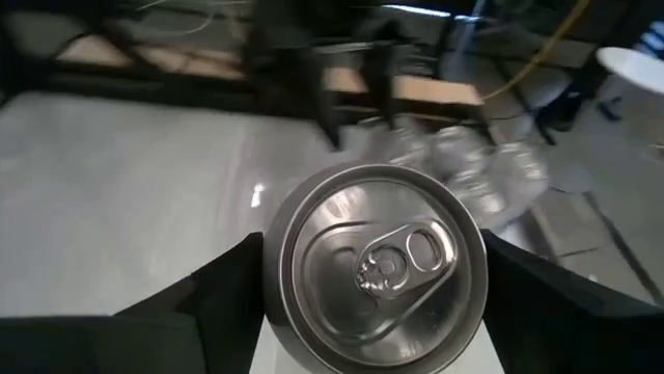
Estimate the camera's range to the spot at pixel column 591, row 111.
=> about 2393 mm
how far is the spot at pixel column 301, row 24 from the spot at pixel column 229, row 53 in real life
=> about 459 mm
What depth does the camera see the spot at pixel column 102, row 310 at?
=> about 315 mm
What's the z-distance of the spot at pixel column 371, row 211 from the camera?
=> about 86 mm
Less than 400 mm from the camera: is that where the spot at pixel column 229, row 53 is? Return a boolean.
=> false
